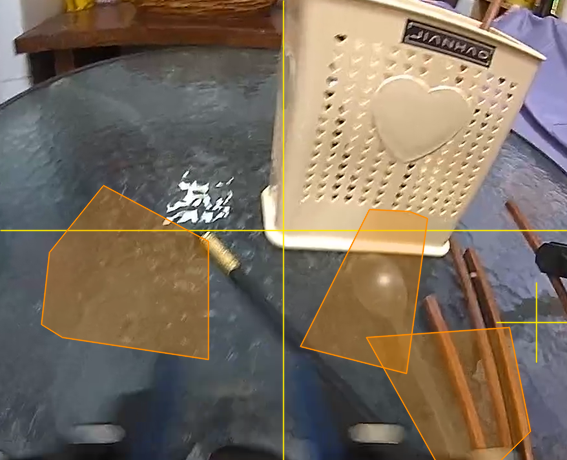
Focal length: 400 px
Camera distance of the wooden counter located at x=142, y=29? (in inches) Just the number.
26.4
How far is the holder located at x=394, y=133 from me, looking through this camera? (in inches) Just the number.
7.8
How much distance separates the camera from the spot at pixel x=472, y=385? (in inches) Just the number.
7.5
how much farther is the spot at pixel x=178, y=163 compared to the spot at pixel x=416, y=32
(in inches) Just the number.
5.8
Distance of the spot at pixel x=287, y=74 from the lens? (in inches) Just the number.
7.8
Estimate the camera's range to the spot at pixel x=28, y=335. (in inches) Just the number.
6.6
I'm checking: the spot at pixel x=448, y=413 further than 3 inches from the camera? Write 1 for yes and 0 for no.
1
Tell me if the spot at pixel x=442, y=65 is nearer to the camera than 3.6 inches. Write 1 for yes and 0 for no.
0
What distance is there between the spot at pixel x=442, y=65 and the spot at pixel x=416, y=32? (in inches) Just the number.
0.9
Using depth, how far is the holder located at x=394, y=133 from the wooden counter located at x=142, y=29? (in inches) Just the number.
26.3
